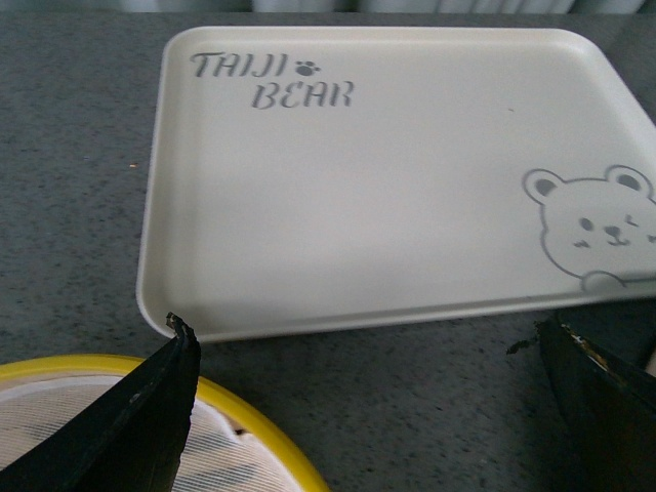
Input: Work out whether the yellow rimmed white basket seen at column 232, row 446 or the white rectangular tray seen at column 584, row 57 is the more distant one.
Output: white rectangular tray
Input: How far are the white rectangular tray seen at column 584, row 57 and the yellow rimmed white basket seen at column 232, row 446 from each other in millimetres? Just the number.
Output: 462
